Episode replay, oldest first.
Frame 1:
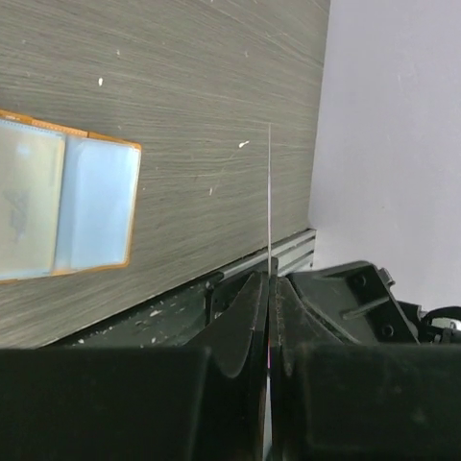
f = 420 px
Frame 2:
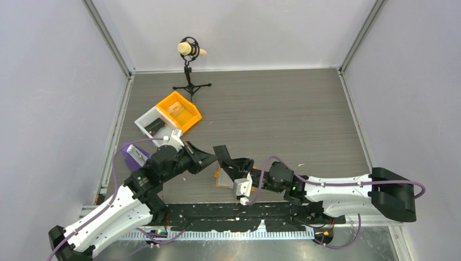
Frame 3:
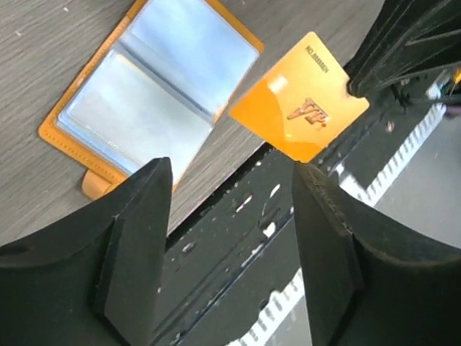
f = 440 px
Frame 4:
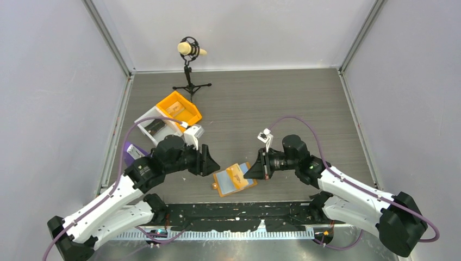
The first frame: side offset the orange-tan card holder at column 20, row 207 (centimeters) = left 15.1
